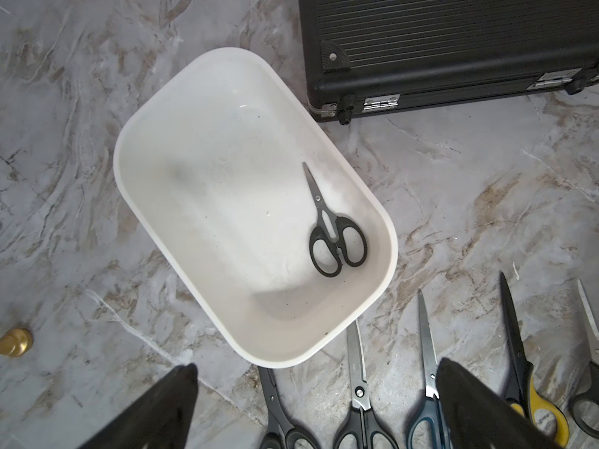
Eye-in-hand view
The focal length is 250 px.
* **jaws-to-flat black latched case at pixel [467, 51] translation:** right 4.9 in, up 4.7 in, forward 7.4 in
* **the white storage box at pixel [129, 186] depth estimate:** 8.6 in
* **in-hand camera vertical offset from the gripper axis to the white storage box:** up 0.8 in
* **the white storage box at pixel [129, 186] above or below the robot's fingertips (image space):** above
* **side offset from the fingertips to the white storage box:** left 6.4 in
